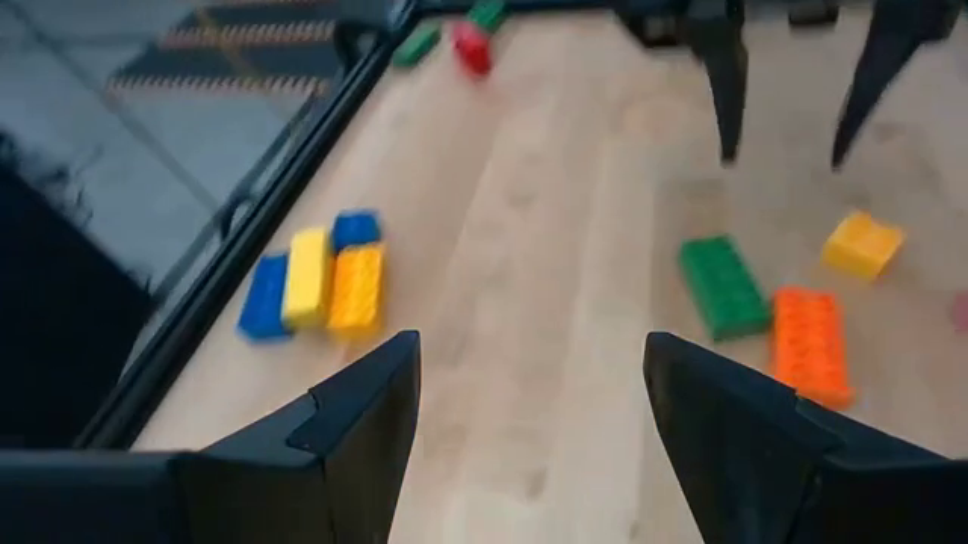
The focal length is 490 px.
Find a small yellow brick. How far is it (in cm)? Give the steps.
Pixel: (865, 241)
Endpoints: (850, 272), (874, 220)
Apparent size = √((874 − 850)² + (272 − 220)²) = 57 px
Actual size ≈ 3.6 cm
Distance from the camera = focal length × actual size / apparent size = 490 × 3.6 / 57 = 30.9 cm
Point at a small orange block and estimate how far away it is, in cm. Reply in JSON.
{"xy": [808, 339], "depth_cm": 25.7}
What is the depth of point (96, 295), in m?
1.317
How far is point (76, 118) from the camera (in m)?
2.505
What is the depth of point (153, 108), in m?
2.453
